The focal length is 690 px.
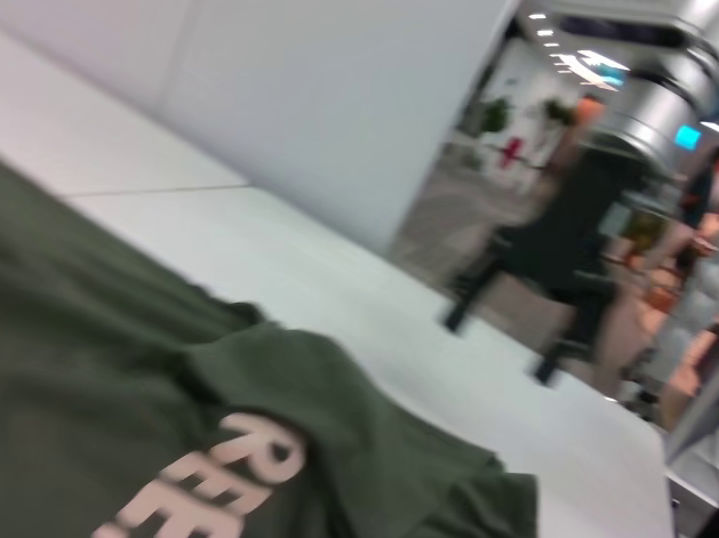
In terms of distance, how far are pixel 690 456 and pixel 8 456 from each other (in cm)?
209.2

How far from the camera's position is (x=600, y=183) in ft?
1.603

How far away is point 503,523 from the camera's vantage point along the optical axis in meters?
0.448

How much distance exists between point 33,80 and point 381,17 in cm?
45.3

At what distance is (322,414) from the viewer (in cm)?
46.2

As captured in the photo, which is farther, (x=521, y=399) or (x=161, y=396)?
(x=521, y=399)

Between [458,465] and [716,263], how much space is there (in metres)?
1.601

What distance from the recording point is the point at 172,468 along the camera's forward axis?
0.365 meters

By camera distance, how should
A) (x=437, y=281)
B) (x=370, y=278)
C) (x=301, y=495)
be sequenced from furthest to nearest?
(x=437, y=281) > (x=370, y=278) > (x=301, y=495)

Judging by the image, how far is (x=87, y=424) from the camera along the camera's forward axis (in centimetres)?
36.1

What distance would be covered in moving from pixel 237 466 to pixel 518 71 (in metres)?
6.322

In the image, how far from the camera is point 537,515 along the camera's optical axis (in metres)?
0.504

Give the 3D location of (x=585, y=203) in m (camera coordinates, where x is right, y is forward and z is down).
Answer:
(0.158, 0.493, -0.046)

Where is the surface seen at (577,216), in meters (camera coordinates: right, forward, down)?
(0.154, 0.495, -0.037)

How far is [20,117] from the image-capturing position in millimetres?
758

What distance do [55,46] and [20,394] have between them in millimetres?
841

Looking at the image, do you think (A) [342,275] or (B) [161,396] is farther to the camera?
(A) [342,275]

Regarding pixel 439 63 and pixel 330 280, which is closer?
pixel 330 280

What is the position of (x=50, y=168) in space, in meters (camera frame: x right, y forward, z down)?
(-0.293, 0.665, -0.096)

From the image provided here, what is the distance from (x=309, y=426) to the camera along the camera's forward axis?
1.283 ft

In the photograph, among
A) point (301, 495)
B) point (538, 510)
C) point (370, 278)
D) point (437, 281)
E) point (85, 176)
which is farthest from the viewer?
point (437, 281)

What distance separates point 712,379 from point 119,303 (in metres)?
2.106

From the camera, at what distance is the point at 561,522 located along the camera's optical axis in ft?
1.677
